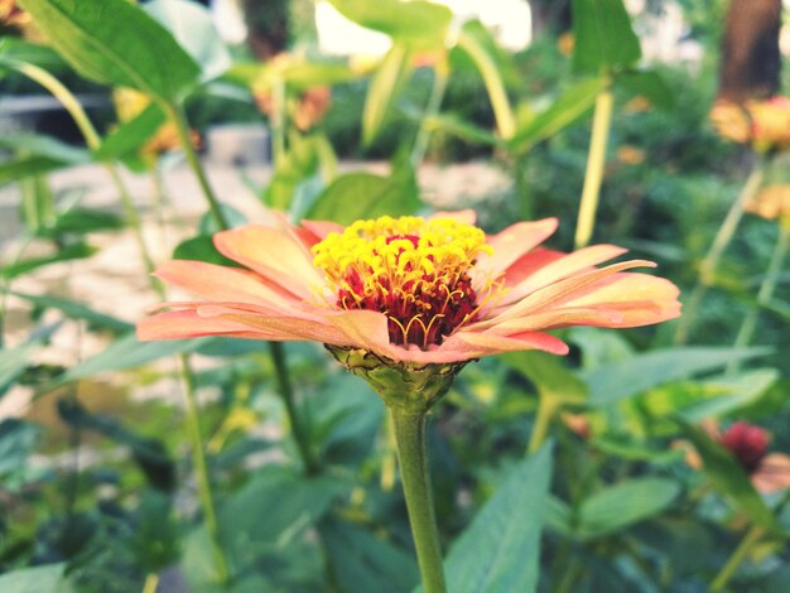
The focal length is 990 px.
the orange flower at (406, 290) overall length: 7 cm
the thin plant stalk at (147, 260) / the orange petal at (564, 292) distance: 11 cm
measured distance the orange flower at (406, 290) to the green flower stem at (203, 471): 8 cm
distance from camera to the green flower stem at (203, 471): 19 cm
closest between the thin plant stalk at (147, 260) and the orange flower at (406, 290): the orange flower
